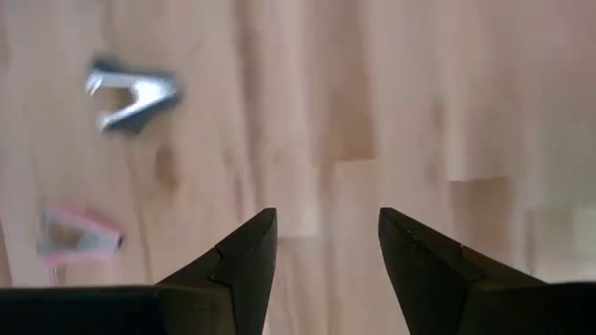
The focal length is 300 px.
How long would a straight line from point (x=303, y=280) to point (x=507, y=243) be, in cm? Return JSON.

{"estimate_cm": 13.7}

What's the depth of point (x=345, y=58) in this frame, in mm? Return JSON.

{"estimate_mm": 196}

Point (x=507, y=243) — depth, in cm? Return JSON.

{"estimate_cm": 19.0}

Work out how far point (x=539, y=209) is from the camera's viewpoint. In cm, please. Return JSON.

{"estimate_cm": 18.6}

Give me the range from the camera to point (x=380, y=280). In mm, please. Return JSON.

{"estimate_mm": 205}

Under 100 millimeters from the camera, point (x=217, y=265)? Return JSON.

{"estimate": true}

